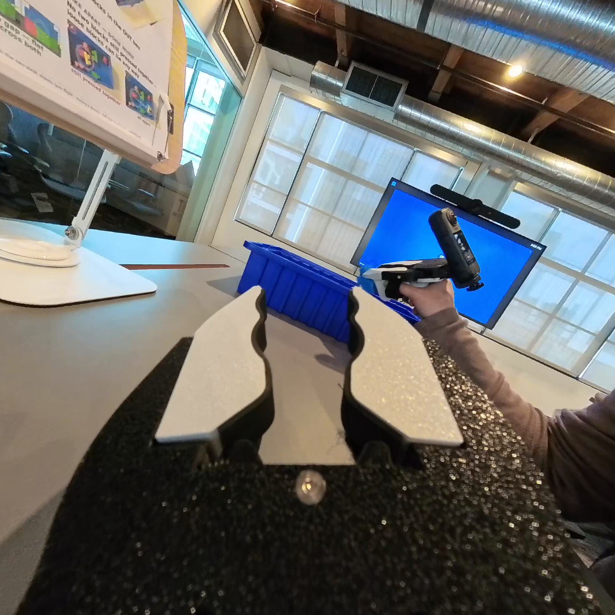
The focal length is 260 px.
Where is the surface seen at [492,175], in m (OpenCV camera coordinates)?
(2.517, -1.798, 3.511)

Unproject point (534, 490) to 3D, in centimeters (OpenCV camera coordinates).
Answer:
(4.7, 3.8, 5.3)

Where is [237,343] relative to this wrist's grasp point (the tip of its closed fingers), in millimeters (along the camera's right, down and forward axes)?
(-25, 21, -54)

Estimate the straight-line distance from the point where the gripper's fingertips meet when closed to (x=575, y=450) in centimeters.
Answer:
46.4

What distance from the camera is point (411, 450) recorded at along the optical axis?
62mm

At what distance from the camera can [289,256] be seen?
73.9 centimetres

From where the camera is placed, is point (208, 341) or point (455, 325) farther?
point (455, 325)

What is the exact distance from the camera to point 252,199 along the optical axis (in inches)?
170.24

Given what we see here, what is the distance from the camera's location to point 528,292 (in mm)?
3879

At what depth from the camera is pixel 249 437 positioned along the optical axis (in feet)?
0.235

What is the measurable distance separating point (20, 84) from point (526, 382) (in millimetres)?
5332

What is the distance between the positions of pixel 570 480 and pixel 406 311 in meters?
0.314

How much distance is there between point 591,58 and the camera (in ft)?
5.441

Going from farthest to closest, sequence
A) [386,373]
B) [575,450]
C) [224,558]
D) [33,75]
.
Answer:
1. [575,450]
2. [33,75]
3. [386,373]
4. [224,558]

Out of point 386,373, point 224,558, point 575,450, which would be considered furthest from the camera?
point 575,450

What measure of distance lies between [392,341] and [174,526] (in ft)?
0.247

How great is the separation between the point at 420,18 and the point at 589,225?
12.215 ft

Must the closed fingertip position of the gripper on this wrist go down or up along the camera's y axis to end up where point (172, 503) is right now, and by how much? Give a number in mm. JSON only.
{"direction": "down", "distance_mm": 45}

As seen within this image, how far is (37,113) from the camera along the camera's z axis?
235mm

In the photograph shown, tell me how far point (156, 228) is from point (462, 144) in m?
4.307

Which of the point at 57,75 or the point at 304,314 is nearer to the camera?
the point at 57,75

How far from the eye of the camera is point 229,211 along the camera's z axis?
4320 millimetres

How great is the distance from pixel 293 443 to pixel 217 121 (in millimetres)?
4747

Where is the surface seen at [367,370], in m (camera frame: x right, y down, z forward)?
(0.019, 0.019, 0.080)

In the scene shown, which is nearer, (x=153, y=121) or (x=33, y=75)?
(x=33, y=75)

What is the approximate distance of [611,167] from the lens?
3.122 m

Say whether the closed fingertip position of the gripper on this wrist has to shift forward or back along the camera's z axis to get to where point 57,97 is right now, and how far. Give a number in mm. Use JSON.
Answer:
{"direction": "forward", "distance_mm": 81}
